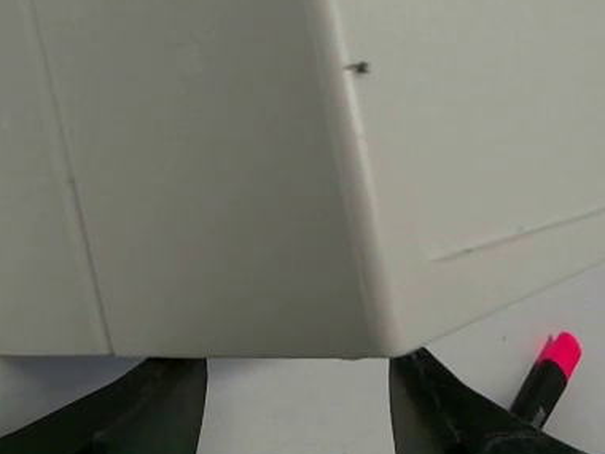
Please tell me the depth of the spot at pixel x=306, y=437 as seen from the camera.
The distance between the lens and the spot at pixel x=306, y=437 is 273 millimeters.

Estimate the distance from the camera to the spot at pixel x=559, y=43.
The camera sees the spot at pixel x=559, y=43 at a depth of 127 millimeters.

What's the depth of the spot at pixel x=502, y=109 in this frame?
The spot at pixel x=502, y=109 sits 107 millimeters from the camera.

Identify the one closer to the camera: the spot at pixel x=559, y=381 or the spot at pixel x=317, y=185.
Of the spot at pixel x=559, y=381 and the spot at pixel x=317, y=185, the camera is closer to the spot at pixel x=317, y=185.

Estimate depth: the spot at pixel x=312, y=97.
The spot at pixel x=312, y=97 is at a depth of 84 millimeters.

